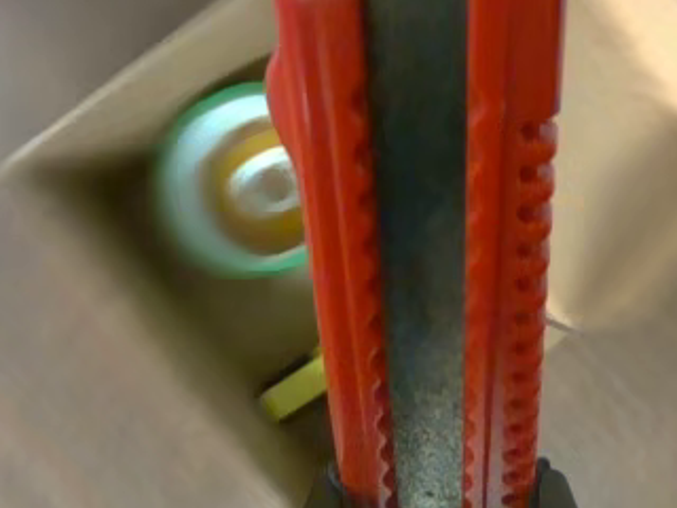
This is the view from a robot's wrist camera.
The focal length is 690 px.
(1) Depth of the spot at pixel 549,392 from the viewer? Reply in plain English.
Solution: The spot at pixel 549,392 appears at a camera distance of 0.377 metres.
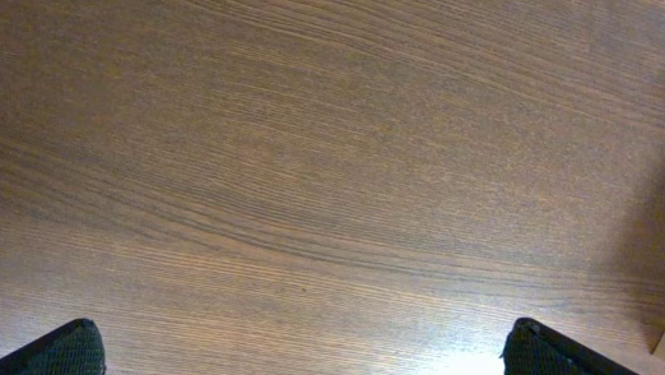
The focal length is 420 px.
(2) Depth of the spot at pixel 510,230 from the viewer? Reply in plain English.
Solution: The spot at pixel 510,230 appears at a camera distance of 0.356 metres.
